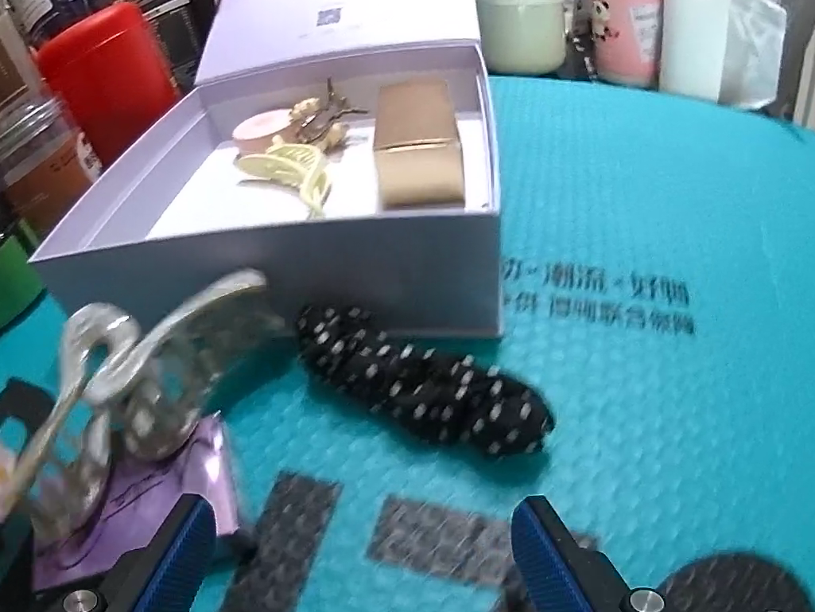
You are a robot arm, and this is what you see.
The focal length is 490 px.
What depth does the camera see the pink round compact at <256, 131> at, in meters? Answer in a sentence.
In this image, the depth of the pink round compact at <256, 131> is roughly 0.310 meters.

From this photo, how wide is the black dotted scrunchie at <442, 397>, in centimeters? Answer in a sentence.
The black dotted scrunchie at <442, 397> is approximately 2.6 centimeters in width.

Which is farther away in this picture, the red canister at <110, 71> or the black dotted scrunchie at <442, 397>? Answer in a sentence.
Between the red canister at <110, 71> and the black dotted scrunchie at <442, 397>, the greater distance from the camera belongs to the red canister.

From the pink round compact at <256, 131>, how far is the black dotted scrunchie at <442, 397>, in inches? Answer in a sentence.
distance from the pink round compact at <256, 131> to the black dotted scrunchie at <442, 397> is roughly 10.1 inches

